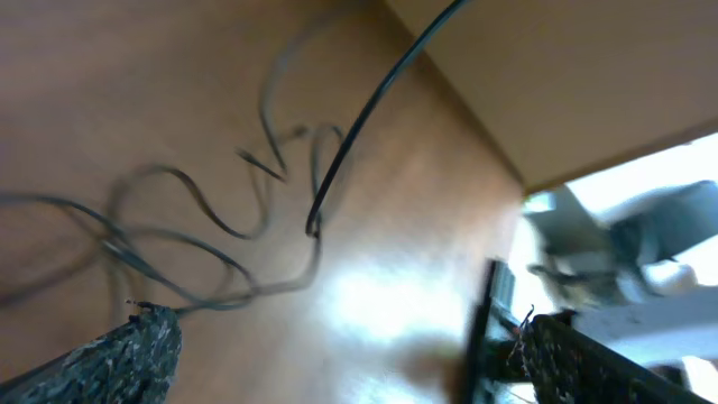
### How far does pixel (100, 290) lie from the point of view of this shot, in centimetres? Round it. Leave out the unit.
29

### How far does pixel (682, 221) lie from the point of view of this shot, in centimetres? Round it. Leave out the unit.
208

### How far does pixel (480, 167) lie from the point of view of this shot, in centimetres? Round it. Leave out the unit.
80

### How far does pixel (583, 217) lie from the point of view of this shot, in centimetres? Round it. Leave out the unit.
248

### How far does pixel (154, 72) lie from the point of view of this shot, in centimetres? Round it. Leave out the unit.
39

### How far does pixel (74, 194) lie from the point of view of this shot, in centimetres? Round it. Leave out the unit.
31

